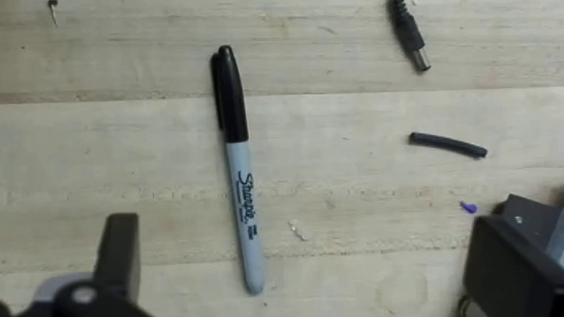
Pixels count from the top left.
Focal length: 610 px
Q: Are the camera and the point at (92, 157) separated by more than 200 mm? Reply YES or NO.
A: YES.
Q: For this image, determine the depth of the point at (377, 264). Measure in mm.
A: 363 mm.
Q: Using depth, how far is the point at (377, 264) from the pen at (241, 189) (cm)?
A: 9.5 cm.
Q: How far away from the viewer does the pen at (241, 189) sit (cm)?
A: 32.7 cm.
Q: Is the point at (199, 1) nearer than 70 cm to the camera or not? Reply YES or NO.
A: YES.
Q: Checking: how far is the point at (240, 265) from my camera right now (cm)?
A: 34.4 cm.
